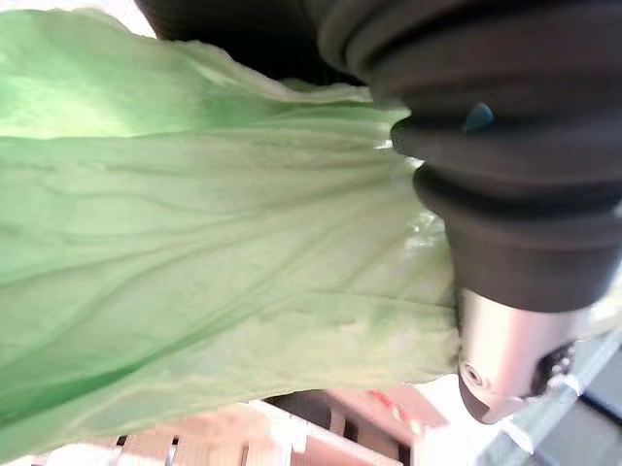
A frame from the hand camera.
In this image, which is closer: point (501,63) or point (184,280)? point (501,63)
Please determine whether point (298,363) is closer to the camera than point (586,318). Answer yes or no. no
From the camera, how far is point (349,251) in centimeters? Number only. 11.7
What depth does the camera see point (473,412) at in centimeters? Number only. 12.5
